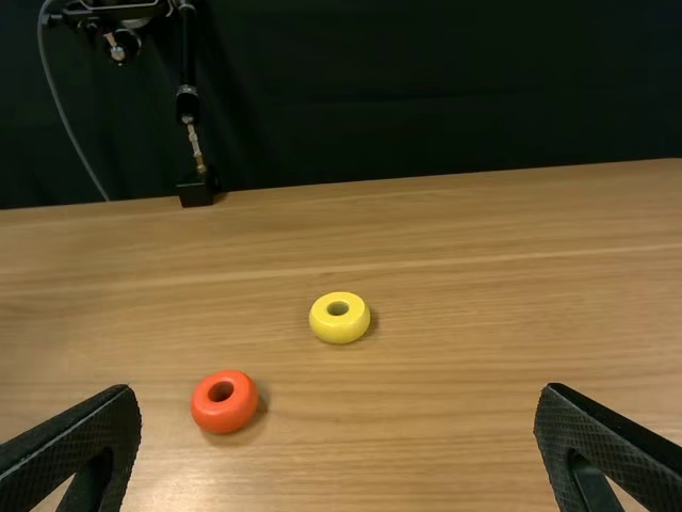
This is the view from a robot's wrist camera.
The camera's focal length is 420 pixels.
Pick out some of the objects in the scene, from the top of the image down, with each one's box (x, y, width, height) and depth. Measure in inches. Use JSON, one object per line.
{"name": "yellow ring", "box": [309, 292, 62, 53], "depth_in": 12.7}
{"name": "red ring", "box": [192, 370, 67, 64], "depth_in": 10.4}

